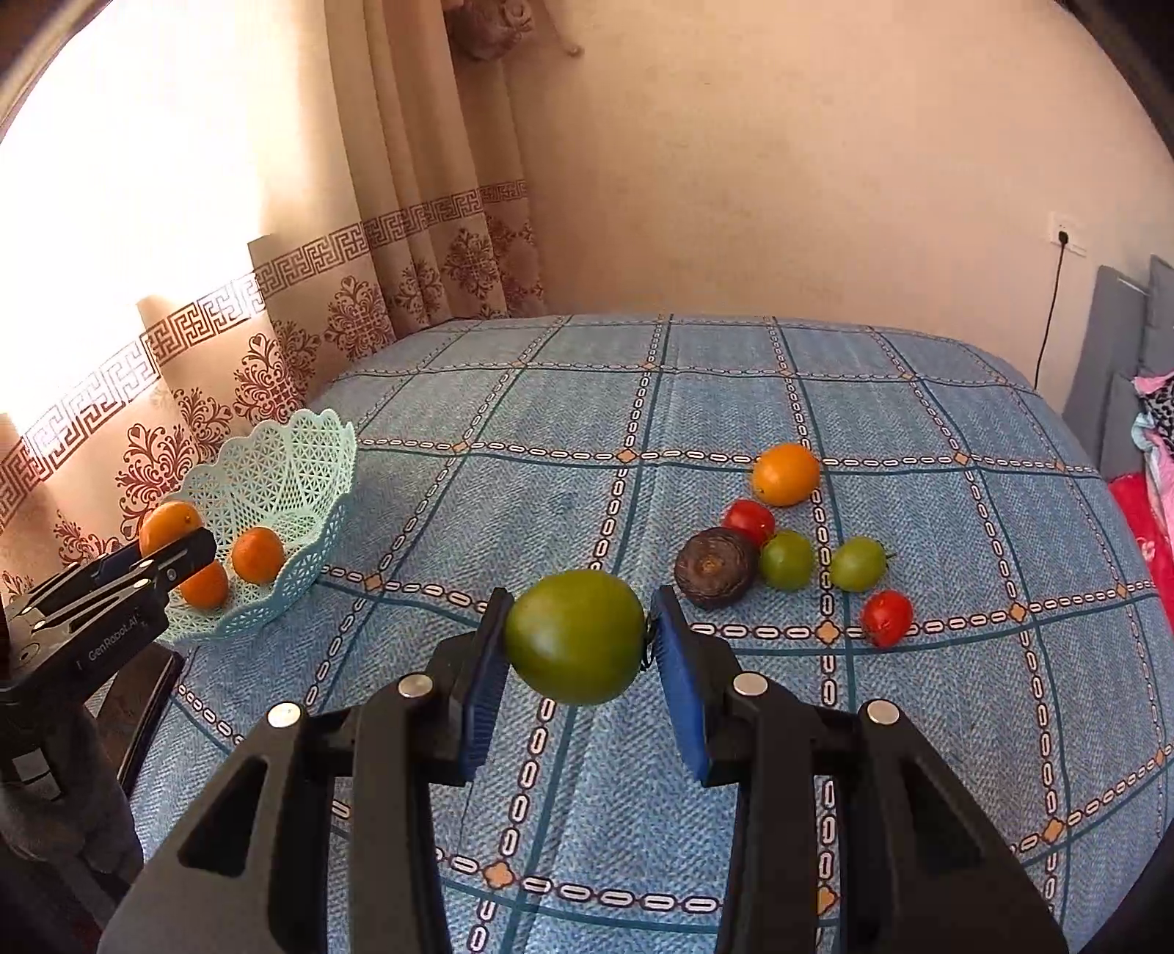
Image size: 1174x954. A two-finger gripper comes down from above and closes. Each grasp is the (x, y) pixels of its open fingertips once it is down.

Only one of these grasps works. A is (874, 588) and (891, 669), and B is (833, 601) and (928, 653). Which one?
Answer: B

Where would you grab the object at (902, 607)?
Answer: [[845, 600], [916, 653]]

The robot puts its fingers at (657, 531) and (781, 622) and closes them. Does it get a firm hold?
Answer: Yes

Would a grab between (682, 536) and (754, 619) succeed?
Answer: Yes

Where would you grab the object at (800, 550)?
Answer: [[701, 510], [756, 622]]

